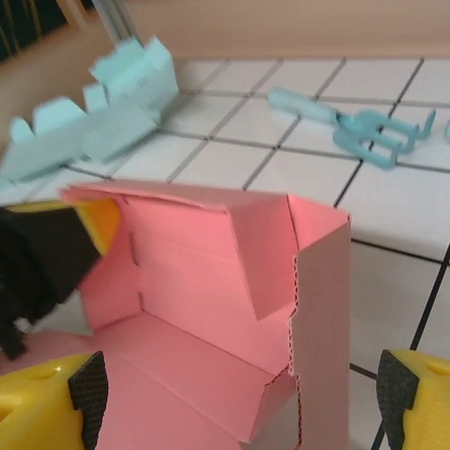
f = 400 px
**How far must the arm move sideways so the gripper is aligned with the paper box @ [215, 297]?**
left by 1.2 centimetres

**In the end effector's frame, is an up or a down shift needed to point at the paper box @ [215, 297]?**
down

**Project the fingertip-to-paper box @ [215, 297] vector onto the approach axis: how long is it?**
12.0 centimetres

